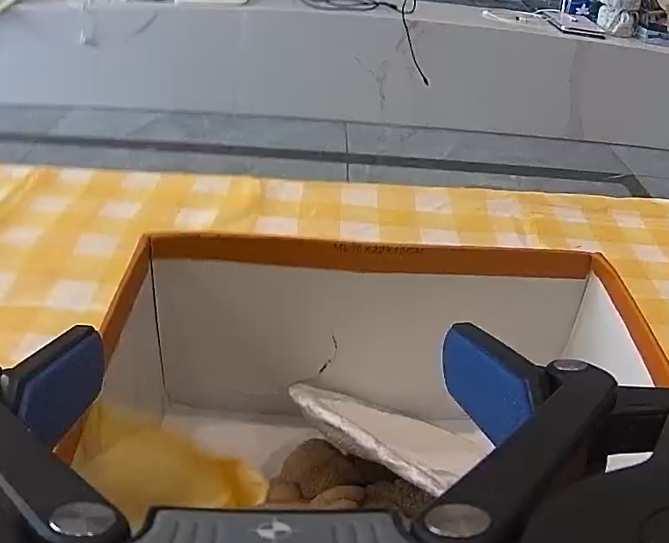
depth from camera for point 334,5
149.4 cm

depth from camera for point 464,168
145.2 cm

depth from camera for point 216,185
53.2 cm

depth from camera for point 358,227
49.4 cm

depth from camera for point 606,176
148.8 cm

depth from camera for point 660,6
154.2 cm

